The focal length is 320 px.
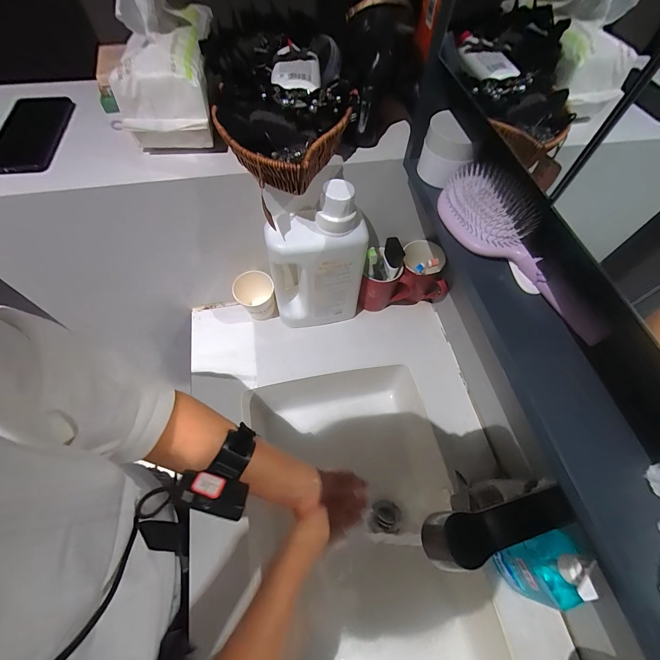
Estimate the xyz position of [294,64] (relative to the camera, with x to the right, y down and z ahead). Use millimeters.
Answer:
(-46, -347, 423)

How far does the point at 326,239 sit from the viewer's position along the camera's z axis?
47.6cm

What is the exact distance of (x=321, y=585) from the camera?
0.518 meters

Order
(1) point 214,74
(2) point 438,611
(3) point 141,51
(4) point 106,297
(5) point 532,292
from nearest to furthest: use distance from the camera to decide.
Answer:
(5) point 532,292
(3) point 141,51
(1) point 214,74
(2) point 438,611
(4) point 106,297

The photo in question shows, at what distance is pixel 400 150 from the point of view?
46.8 cm

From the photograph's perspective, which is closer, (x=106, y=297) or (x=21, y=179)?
(x=21, y=179)

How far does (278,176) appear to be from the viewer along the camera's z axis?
0.397 meters

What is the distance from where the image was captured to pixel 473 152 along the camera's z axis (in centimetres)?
36.8

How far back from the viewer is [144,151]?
45.5 cm

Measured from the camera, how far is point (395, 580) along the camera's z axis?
52.3 centimetres

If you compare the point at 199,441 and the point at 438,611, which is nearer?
the point at 199,441

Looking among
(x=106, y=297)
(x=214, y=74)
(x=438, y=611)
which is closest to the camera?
(x=214, y=74)

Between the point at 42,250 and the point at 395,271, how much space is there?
0.570 meters

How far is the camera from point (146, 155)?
1.489 ft

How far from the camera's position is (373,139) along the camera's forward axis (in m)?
0.479

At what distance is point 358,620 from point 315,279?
0.548 metres

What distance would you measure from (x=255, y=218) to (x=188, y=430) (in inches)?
13.33

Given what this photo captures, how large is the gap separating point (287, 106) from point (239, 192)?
131 millimetres

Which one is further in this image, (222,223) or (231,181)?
(222,223)

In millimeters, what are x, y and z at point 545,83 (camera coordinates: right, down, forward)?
(300, -344, 452)

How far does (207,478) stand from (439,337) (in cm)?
49.9

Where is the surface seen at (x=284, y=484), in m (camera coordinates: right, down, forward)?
(-0.055, 0.188, 0.393)

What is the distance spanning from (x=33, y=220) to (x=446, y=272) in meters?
0.650
